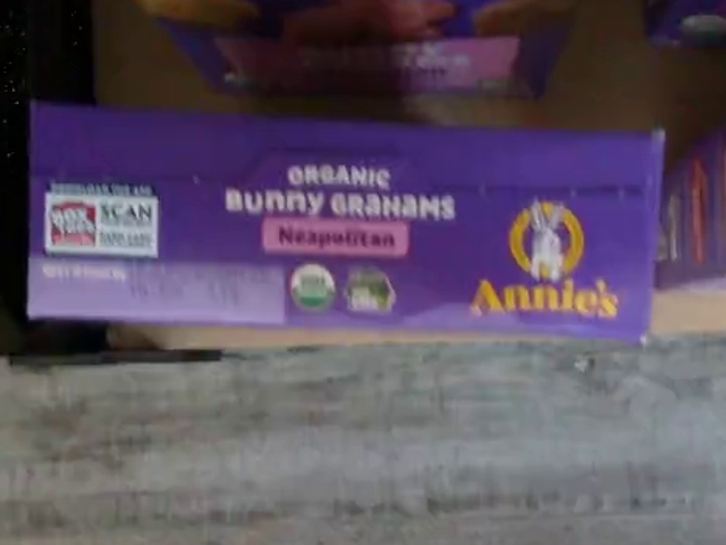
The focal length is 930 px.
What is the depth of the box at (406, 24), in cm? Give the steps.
Actual size ≈ 13.1 cm
Opposite edges: (165, 24), (570, 24)
Size in the image = 570 - 165 = 405 px
Depth = focal length · actual size / size in the image = 930 · 13.1 / 405 = 30.1 cm
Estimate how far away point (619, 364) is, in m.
0.465
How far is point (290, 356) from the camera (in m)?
0.479
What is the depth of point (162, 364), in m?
0.483
